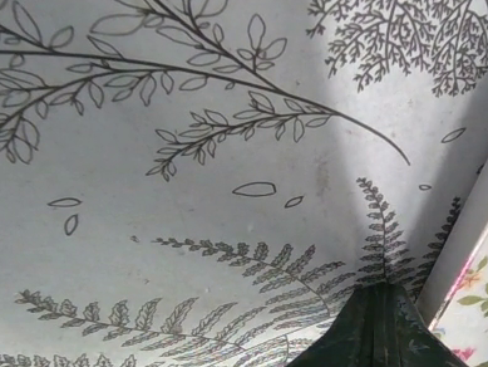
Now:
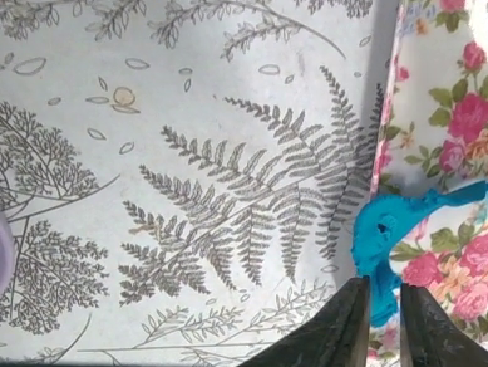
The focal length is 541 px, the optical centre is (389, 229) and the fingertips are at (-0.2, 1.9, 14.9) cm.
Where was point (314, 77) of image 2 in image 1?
[343, 195]
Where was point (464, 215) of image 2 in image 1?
out of view
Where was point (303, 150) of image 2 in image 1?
[303, 296]
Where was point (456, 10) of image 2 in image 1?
out of view
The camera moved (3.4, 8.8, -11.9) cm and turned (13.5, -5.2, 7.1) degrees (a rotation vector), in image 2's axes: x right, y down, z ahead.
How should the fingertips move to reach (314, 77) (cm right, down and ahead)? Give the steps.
Match in image 1: (343, 195)
Lens distortion: small
Without the rotation = (343, 195) rotated by (-13.5, 5.2, -7.1) degrees = (396, 326)
Shift in y = 326 − 77 = 249 px
Pixels from centre = 326 − 229 = 97 px
Depth = (focal length × move down − pixels from centre × move ahead) / shift = (541 × 8.8 − 97 × (-11.9)) / 249 = (4760.8 − (-1154.3)) / 249 = 5915.1 / 249 = 23.8 cm
Right of the camera = (x − centre x) × depth / focal length = (314 − 389) × 23.8 / 541 = -3.3 cm
Down from the camera = (y − centre y) × depth / focal length = (77 − 229) × 23.8 / 541 = -6.7 cm
Offset = (right, down, depth) − fingertips = (-3.3, -6.7, 23.8) − (-0.2, 1.9, 14.9) = (-3.1, -8.6, 8.9) cm
Would the fingertips close on that exact spot? no
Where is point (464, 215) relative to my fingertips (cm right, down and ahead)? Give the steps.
Match in image 1: out of view, so can't triangulate
Depth by eye ≈ 30.2 cm
Right of the camera = (x − centre x) × depth / focal length = (464 − 389) × 30.2 / 541 = 4.2 cm
Down from the camera = (y − centre y) × depth / focal length = (215 − 229) × 30.2 / 541 = -0.8 cm
Offset = (right, down, depth) − fingertips = (4.2, -0.8, 30.2) − (-0.2, 1.9, 14.9) = (4.4, -2.7, 15.3) cm
Would the fingertips close on that exact spot? no
